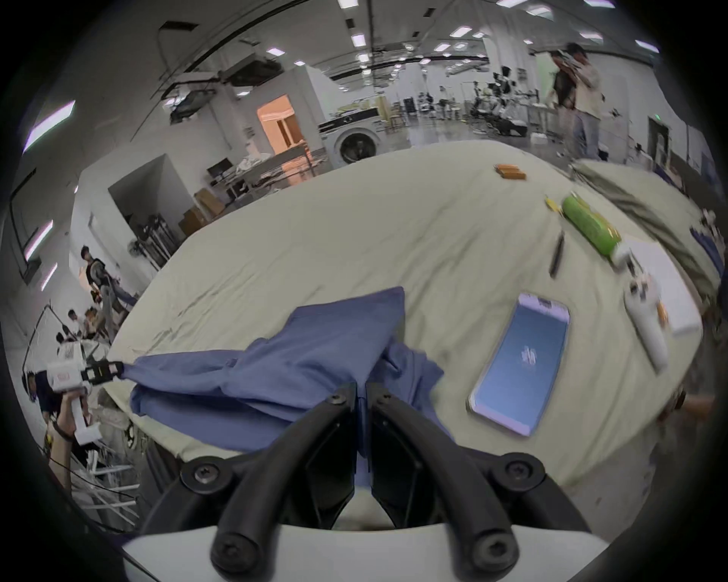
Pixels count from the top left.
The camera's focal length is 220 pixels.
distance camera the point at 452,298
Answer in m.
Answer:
Approx. 0.257 metres
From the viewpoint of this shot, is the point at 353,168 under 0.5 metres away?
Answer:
No
